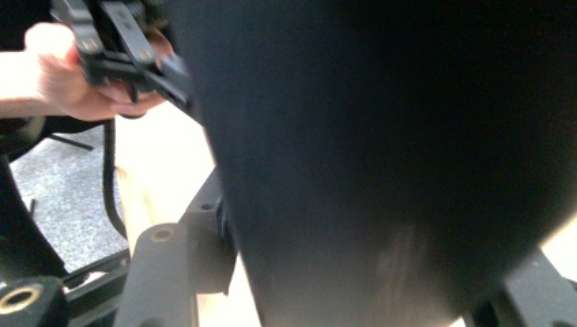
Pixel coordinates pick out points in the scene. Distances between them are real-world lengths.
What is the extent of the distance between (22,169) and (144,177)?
5.597ft

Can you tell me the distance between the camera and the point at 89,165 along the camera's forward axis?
1451mm

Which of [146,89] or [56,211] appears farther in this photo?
[56,211]

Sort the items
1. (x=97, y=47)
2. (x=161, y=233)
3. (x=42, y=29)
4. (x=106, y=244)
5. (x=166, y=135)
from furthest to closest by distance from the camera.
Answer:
(x=106, y=244), (x=166, y=135), (x=42, y=29), (x=97, y=47), (x=161, y=233)

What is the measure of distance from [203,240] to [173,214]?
0.676ft

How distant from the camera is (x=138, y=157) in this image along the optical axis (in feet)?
1.075

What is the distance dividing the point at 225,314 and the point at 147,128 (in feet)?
0.841

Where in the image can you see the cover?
(381, 157)

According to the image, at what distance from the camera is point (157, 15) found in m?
0.184

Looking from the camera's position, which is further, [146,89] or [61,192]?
[61,192]

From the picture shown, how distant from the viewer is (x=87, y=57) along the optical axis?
0.139 metres

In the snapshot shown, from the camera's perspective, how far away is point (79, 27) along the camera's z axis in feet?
0.467

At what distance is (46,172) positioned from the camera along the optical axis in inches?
57.31

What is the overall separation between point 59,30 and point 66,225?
1343mm

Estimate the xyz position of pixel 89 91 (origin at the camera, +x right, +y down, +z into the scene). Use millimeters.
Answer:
(-151, -54, 224)

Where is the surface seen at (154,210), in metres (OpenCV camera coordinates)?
(-0.121, 0.043, 0.266)

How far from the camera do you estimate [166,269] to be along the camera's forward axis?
0.060 m

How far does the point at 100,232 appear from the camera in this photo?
1146 millimetres
